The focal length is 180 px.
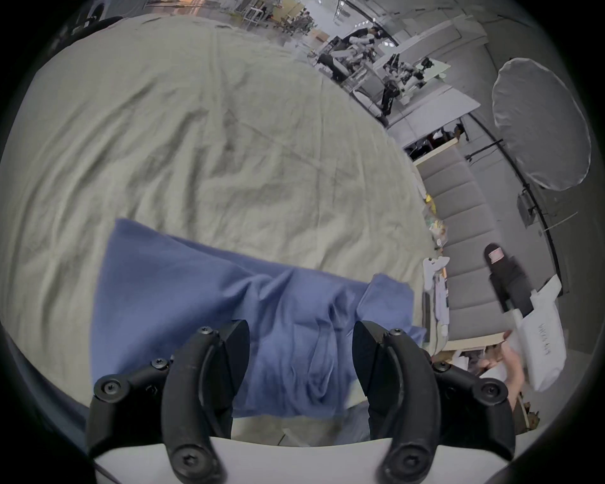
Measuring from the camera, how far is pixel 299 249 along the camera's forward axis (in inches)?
8.57

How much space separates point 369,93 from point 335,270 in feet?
16.85

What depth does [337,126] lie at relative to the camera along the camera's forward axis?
1.359ft

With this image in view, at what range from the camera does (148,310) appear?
93mm

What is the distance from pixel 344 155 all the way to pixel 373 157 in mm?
188

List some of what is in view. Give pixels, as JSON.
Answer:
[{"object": "blue shirt", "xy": [261, 328]}]

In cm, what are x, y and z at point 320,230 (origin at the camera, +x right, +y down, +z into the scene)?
(2.5, -1.6, 24.9)

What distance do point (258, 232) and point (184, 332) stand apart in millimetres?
121

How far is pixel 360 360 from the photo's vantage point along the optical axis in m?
0.09

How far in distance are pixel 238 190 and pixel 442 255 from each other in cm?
99.1

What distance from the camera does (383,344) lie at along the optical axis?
0.07 m

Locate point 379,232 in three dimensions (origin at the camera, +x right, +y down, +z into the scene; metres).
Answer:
(0.163, -0.019, 0.362)

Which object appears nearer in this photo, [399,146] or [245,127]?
[245,127]

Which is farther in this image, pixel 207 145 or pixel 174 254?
pixel 207 145

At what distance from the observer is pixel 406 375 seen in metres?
0.05

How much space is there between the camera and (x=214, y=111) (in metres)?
0.19

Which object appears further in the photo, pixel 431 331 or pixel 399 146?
pixel 399 146

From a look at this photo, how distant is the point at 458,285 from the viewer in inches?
25.32
